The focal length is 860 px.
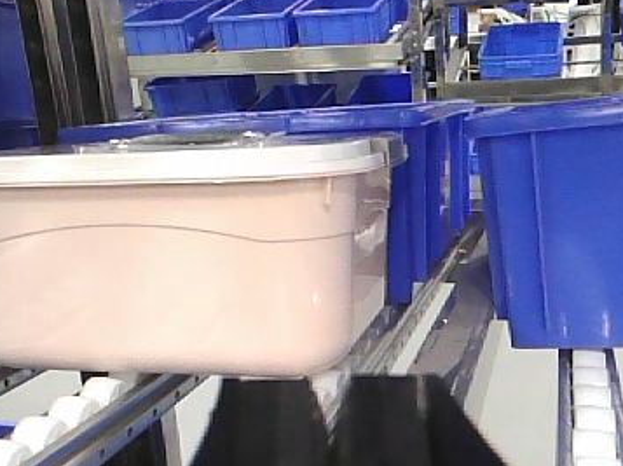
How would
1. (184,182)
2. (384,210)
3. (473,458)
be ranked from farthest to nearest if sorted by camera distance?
(384,210)
(184,182)
(473,458)

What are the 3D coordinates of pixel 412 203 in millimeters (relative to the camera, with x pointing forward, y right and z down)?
(745, 87, -26)

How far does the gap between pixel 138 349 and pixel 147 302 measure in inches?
1.44

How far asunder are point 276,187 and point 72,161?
0.137 m

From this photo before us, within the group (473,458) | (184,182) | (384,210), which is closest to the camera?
(473,458)

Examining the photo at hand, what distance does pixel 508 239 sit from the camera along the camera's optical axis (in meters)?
0.611

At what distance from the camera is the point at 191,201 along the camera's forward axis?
1.770 feet

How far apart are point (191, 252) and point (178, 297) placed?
0.109 feet

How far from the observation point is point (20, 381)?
677 mm

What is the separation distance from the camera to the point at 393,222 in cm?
72.4

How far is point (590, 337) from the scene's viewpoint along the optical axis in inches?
24.17

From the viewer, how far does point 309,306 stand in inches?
21.59

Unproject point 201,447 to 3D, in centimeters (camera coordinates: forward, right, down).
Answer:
(10.3, -1.3, 2.5)

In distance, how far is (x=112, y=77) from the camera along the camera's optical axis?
3.216 feet

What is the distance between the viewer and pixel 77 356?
604 millimetres

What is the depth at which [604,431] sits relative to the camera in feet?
1.613

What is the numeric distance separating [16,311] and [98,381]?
0.248ft

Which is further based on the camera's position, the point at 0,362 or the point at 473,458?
the point at 0,362

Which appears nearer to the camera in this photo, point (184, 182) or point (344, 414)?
point (344, 414)

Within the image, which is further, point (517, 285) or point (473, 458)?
point (517, 285)

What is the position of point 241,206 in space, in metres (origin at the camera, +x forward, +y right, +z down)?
(0.531, -0.043, -0.016)

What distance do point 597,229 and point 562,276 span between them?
0.041 meters
